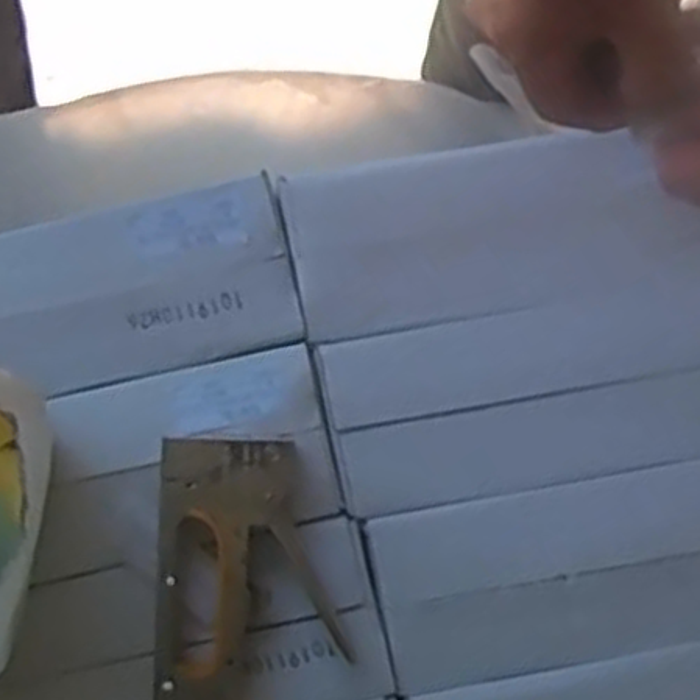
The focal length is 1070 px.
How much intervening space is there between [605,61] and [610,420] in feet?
1.073

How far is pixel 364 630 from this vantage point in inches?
25.54

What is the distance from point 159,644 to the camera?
2.034 ft

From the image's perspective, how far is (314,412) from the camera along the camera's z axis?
26.17 inches

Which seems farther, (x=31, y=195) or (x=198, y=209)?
(x=31, y=195)

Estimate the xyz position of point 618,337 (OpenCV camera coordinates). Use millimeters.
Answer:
(166, -8, 672)

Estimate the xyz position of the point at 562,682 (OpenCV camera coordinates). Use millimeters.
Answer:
(127, 199, 649)

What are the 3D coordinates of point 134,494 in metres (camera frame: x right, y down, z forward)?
(-0.130, 0.088, 0.640)

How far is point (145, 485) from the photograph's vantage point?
2.104ft

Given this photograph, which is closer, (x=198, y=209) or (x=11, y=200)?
(x=198, y=209)

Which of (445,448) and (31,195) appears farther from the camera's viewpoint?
(31,195)

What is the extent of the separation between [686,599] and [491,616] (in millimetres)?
118

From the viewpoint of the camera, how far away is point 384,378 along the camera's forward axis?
2.199ft

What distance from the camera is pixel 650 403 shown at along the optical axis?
67.0 cm

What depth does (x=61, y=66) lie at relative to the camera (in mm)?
1205

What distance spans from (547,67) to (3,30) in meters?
0.951

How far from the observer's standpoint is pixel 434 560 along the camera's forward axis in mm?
658

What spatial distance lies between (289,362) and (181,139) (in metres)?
0.434

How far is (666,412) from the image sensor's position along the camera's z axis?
2.194ft

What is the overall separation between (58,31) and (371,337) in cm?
72.5

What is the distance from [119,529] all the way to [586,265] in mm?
329

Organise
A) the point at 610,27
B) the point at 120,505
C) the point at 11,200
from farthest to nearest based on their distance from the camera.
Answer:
1. the point at 11,200
2. the point at 120,505
3. the point at 610,27

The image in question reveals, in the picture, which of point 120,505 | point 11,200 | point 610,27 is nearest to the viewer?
point 610,27
